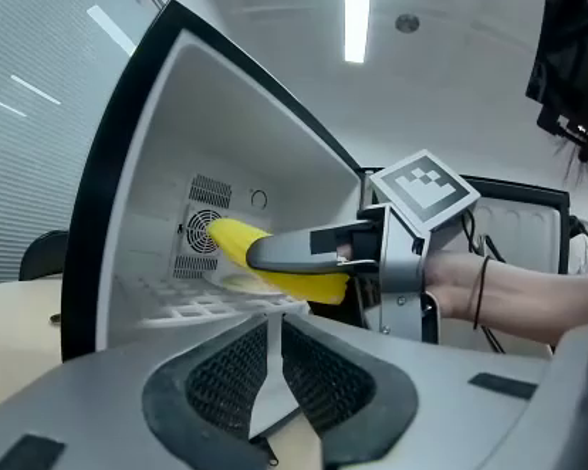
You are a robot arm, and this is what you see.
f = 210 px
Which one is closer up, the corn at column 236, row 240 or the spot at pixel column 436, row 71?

the corn at column 236, row 240

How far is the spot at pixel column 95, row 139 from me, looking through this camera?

0.083 m

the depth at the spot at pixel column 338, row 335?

0.085 m

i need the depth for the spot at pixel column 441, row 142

2.396 m

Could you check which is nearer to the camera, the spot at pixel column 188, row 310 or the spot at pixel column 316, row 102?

the spot at pixel column 188, row 310

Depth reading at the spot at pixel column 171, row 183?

0.301 m

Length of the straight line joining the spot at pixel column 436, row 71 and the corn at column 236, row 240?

3.390 m

